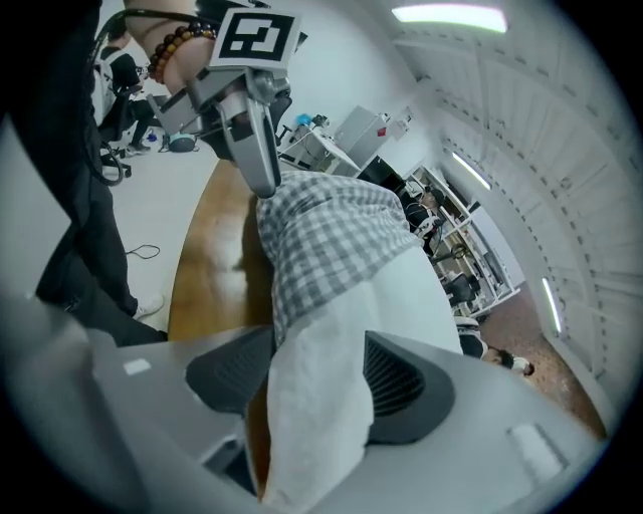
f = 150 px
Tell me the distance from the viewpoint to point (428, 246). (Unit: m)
1.334 m
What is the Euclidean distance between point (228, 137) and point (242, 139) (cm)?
1.4 cm
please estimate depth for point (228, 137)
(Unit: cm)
10.8 cm
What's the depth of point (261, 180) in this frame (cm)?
14.4 cm
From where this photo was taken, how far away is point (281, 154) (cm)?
197.6 cm
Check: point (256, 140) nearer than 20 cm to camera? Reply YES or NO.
YES
